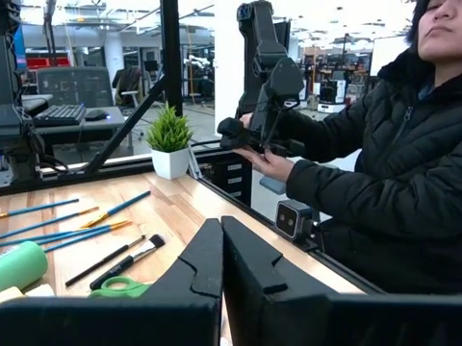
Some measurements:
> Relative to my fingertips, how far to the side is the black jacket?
Right 11.7 inches.
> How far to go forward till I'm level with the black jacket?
11.7 inches.
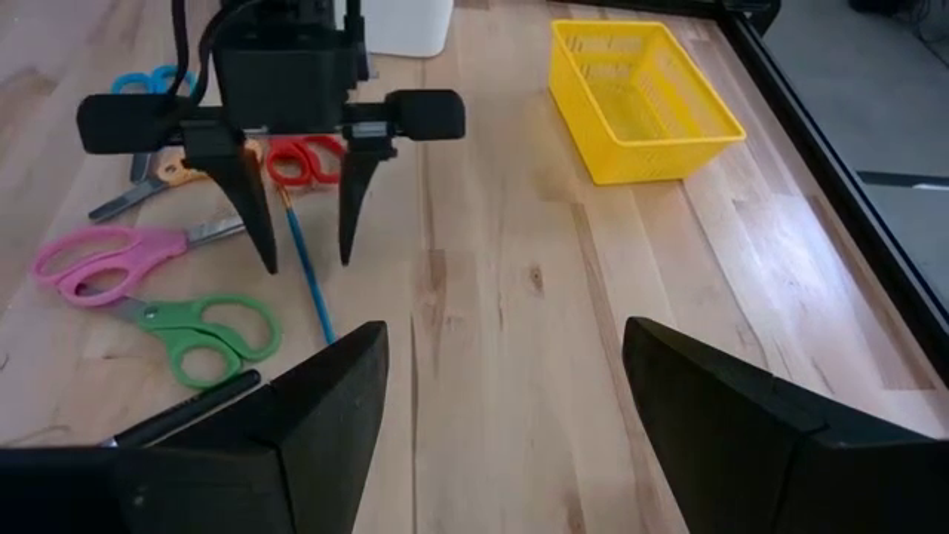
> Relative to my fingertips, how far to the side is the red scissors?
Left 5.6 inches.
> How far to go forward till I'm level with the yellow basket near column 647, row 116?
14.3 inches.
